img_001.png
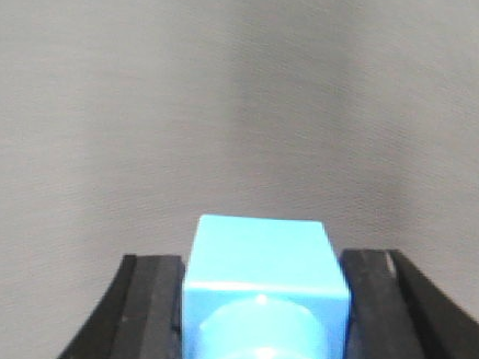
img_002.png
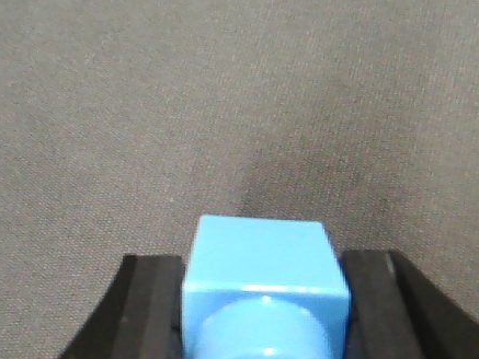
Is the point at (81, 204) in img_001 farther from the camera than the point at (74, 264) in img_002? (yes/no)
No.

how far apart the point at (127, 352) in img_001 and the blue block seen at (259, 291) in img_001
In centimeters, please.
Approx. 2.3 centimetres.

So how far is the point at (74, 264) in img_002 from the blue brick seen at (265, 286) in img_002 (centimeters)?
Approx. 23.0 centimetres.

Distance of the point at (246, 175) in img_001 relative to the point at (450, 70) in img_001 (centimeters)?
Approx. 10.3 centimetres.

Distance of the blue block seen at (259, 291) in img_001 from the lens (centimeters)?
Approx. 9.2 centimetres.

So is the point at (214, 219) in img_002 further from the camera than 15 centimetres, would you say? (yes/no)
No.

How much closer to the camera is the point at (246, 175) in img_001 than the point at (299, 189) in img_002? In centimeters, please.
6.0 centimetres.

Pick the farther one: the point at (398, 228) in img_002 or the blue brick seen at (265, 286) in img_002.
The point at (398, 228) in img_002.

